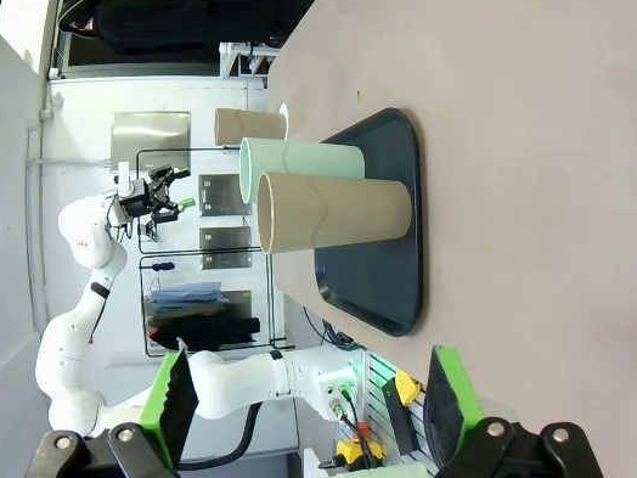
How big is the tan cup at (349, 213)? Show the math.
Physical size ≈ 17.0 cm
Opposite edges: (258, 213), (411, 213)
Size in the image = 411 − 258 = 153 px
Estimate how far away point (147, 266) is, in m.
4.019
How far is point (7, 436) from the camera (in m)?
2.585
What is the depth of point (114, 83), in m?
4.035
